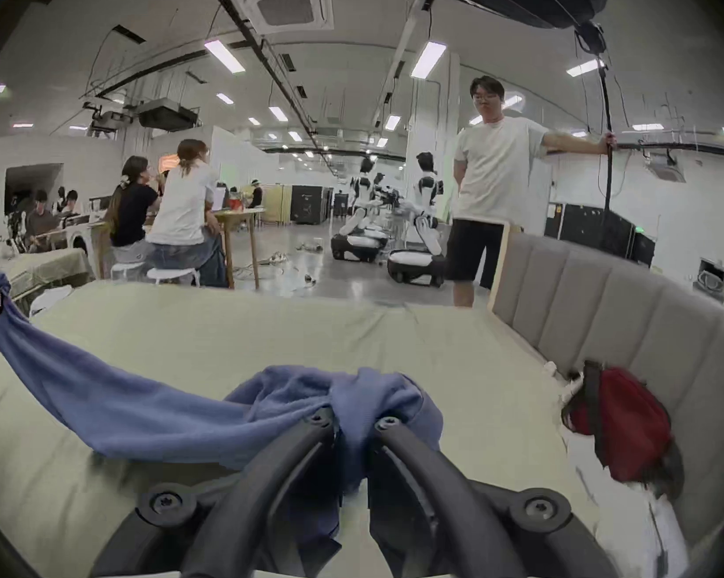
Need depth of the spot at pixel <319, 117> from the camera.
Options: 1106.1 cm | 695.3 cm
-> 695.3 cm
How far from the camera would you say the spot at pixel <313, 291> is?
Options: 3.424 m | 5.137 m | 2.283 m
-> 2.283 m
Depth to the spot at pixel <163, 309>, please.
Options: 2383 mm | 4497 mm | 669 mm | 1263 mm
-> 669 mm
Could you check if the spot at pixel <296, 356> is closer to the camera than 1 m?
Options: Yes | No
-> Yes
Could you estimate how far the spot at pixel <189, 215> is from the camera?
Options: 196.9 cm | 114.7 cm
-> 114.7 cm
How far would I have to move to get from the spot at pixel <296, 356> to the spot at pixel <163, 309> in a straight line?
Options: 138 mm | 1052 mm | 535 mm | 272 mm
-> 535 mm
